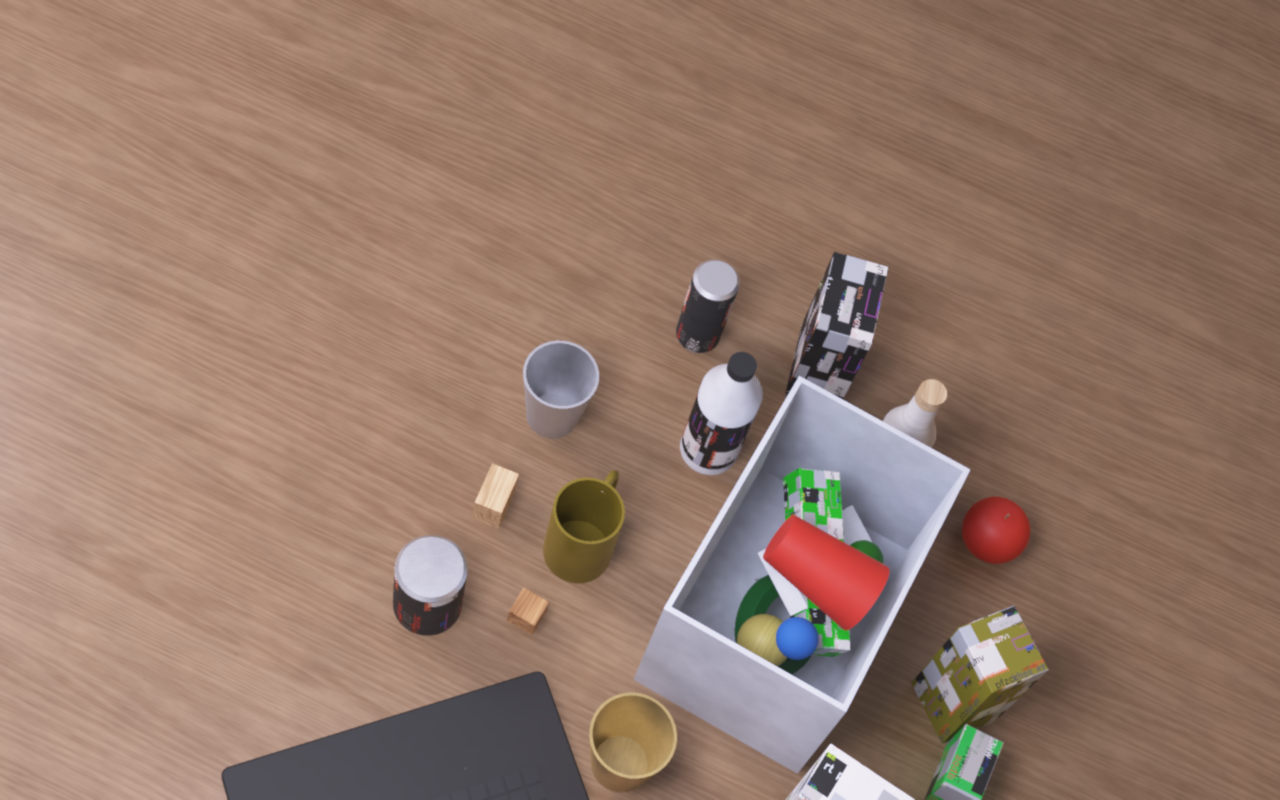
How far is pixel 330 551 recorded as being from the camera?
2030mm

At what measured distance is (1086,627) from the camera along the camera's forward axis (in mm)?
2113

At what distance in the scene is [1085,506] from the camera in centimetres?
218.2

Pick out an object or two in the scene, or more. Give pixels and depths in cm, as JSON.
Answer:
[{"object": "cup", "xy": [630, 741], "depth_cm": 197.8}, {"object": "box", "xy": [979, 673], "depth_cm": 188.2}]

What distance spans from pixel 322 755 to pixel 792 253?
0.826 meters

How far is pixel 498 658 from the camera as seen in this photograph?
200.2cm

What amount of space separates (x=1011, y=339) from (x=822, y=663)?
0.491 meters

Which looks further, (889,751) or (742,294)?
(742,294)

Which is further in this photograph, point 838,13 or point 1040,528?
point 838,13

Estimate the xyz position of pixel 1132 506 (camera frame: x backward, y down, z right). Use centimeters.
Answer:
(-219.0, 12.4, 57.4)

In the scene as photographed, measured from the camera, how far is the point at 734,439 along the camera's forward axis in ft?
6.740

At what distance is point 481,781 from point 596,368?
1.506 feet

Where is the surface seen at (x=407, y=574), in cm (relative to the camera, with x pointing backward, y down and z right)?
(-191.4, 17.8, -23.7)

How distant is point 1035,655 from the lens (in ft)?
6.209

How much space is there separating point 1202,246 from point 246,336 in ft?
3.890

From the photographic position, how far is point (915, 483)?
6.554 ft

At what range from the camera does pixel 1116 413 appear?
7.361ft

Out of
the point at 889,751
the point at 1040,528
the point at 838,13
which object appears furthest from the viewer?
the point at 838,13
